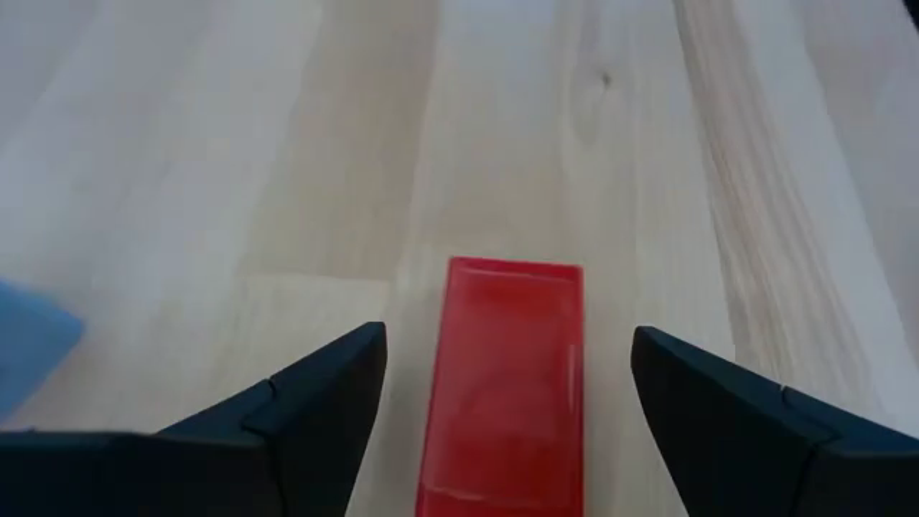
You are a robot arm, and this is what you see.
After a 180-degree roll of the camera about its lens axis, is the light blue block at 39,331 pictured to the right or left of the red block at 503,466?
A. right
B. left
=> A
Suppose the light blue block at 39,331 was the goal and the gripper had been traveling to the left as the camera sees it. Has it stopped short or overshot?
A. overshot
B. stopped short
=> B
